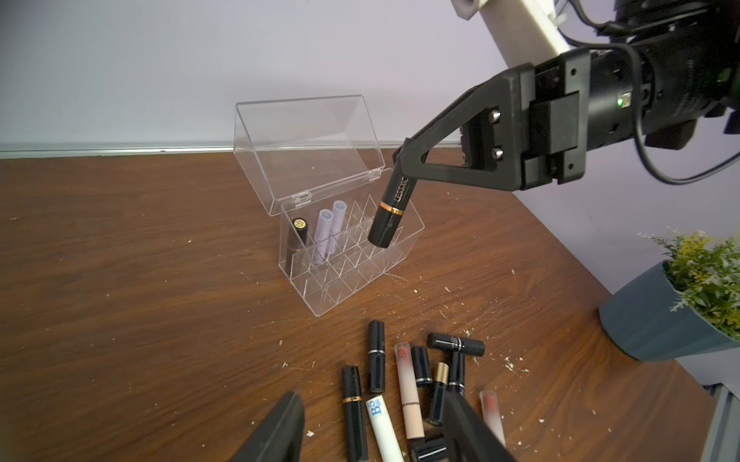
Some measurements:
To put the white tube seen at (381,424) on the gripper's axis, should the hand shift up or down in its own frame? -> down
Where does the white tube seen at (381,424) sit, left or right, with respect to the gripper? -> right
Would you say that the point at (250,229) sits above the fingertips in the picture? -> yes
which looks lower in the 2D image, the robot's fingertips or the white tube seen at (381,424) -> the white tube seen at (381,424)
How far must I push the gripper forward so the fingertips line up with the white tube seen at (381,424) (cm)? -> 9.3
